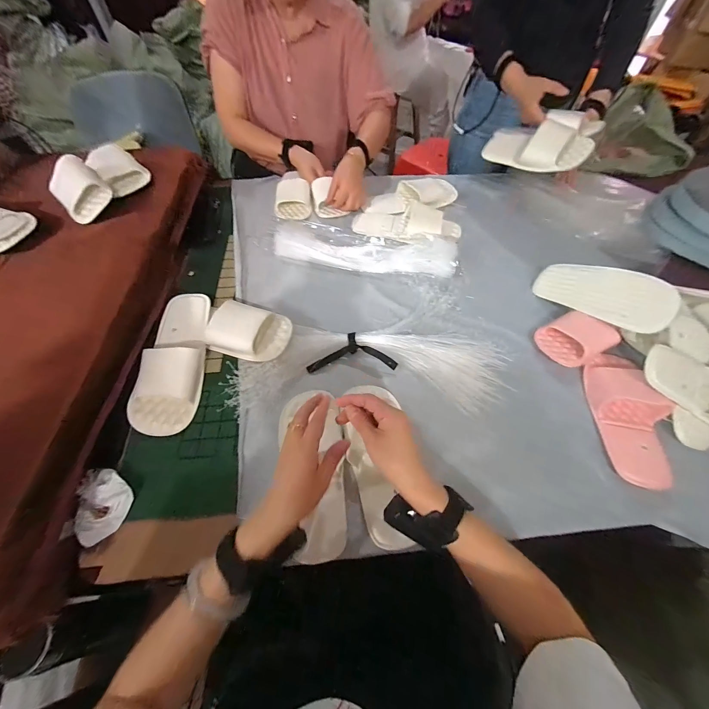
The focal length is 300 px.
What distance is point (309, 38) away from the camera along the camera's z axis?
2.527ft

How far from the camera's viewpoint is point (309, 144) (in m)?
0.82

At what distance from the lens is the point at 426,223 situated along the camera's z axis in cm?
74.4

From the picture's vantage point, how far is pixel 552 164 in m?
0.68

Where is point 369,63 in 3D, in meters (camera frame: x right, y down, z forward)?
(0.040, -0.793, 0.827)

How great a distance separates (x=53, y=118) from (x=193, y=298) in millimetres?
1682

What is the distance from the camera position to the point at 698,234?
72.0 centimetres

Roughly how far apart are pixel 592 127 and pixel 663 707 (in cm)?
110.7

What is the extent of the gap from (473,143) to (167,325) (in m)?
1.04

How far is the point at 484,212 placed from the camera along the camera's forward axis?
3.207 ft

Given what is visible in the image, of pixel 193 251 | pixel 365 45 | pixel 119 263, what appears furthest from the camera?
pixel 365 45

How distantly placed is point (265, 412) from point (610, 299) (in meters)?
0.66

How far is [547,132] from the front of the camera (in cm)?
67.8

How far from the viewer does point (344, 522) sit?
41.4 centimetres

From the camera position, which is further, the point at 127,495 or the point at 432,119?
the point at 432,119

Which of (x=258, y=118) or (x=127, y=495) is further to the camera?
(x=258, y=118)

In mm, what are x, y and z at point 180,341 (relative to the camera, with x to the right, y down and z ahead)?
(-324, -24, 567)

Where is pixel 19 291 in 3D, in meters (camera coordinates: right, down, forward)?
(-0.575, -0.107, 0.520)

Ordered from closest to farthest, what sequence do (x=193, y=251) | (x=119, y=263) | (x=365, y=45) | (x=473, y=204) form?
(x=119, y=263), (x=193, y=251), (x=365, y=45), (x=473, y=204)

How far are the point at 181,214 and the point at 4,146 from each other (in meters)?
0.50

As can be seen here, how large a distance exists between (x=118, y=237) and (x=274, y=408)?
16.89 inches

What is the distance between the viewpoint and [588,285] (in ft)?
1.95

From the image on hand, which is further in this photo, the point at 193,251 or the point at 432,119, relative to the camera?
the point at 432,119
